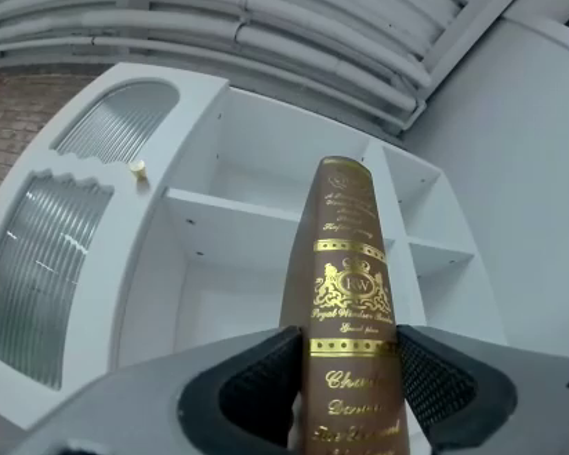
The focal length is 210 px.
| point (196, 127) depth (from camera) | 34.8 centimeters. |
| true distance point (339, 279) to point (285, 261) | 35.6 centimeters. |
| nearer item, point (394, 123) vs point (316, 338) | Point (316, 338). |
